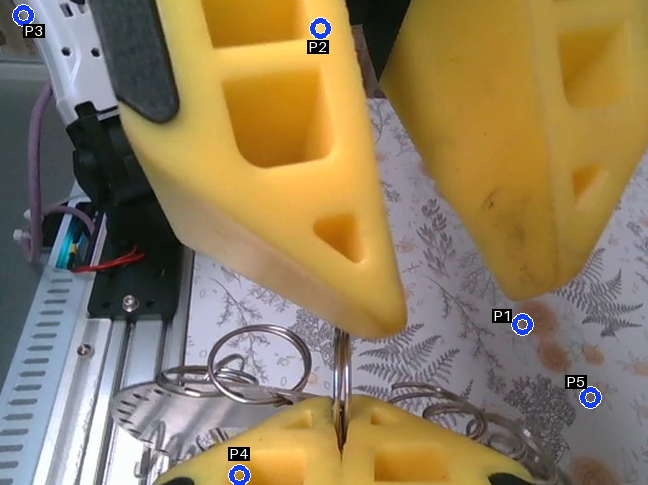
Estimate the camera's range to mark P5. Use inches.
15.6 inches.
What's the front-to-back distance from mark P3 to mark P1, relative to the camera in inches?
4.2 inches.
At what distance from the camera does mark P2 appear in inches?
2.0 inches.
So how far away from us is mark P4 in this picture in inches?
2.7 inches.
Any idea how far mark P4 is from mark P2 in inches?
2.4 inches.
